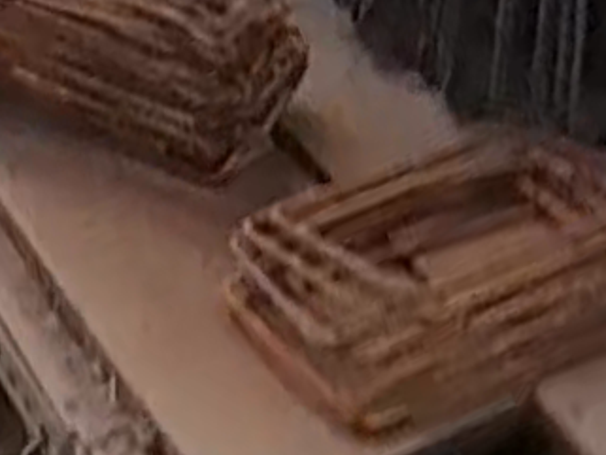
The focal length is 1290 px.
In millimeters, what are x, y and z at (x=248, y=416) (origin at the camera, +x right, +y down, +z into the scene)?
(-28, 97, 660)

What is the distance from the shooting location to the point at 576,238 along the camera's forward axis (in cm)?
64.1

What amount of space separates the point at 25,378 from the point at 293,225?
0.488ft

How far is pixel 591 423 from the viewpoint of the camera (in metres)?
0.59

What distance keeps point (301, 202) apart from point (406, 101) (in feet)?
0.64

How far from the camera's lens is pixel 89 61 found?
27.81 inches

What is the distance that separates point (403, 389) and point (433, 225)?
137 mm

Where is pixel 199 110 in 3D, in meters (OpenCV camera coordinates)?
(-0.056, -0.064, 0.700)

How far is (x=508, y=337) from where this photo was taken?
616 mm

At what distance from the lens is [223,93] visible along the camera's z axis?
2.292 feet

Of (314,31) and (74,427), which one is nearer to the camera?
(74,427)

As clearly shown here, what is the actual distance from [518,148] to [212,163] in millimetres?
165

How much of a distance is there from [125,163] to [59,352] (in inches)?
5.61

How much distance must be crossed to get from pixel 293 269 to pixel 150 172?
0.370ft

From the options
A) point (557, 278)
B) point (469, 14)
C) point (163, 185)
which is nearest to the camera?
point (557, 278)

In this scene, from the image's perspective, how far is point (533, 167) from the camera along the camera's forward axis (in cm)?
70.8

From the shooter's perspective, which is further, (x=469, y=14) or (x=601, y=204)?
(x=469, y=14)

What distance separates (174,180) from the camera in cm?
69.8

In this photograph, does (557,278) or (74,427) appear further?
(557,278)

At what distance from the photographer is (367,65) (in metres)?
0.82

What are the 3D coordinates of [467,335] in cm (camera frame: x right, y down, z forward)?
(7.4, 4.9, 59.4)

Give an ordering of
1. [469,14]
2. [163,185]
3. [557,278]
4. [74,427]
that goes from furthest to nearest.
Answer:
[469,14], [163,185], [557,278], [74,427]

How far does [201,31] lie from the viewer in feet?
2.20
